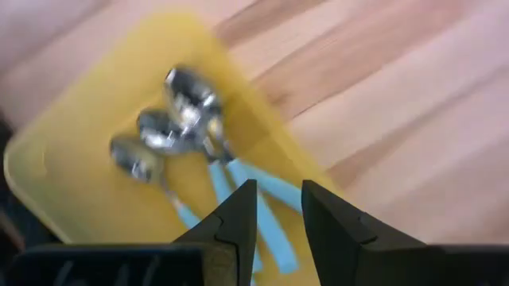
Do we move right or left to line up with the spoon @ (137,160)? Left
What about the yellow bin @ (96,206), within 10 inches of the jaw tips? Yes
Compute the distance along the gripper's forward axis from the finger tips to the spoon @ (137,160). Around 2.7 inches
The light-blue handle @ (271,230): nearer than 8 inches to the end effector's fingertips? Yes
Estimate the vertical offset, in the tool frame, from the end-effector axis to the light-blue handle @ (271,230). 2.5 inches down
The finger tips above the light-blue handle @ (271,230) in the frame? Yes
